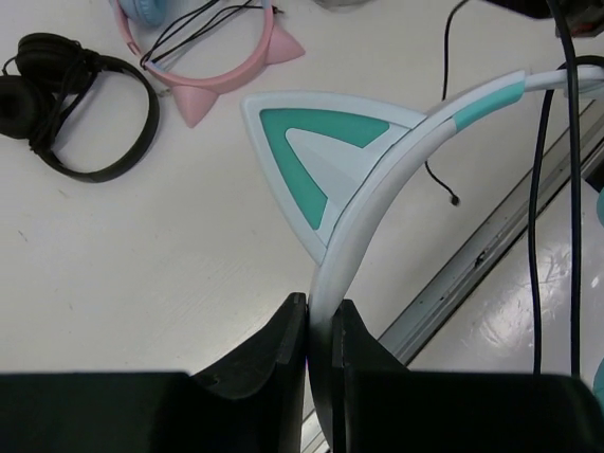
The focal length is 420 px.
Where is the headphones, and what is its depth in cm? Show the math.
Position in the image: (57, 69)
Endpoints: (51, 167), (99, 55)
Size in the image = √((99 - 51)² + (167 - 55)²) = 122 px
True size ≈ 14.1 cm
Distance from the camera = focal length × true size / size in the image = 420 × 14.1 / 122 = 48.5 cm
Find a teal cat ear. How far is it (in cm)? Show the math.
Position in the image: (321, 143)
Endpoints: (245, 99), (362, 183)
Size in the image = √((362 - 245)² + (183 - 99)²) = 144 px
True size ≈ 3.8 cm
Distance from the camera = focal length × true size / size in the image = 420 × 3.8 / 144 = 11.1 cm
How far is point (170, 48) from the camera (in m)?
0.510
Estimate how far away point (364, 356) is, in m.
0.090
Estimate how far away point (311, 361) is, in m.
0.122
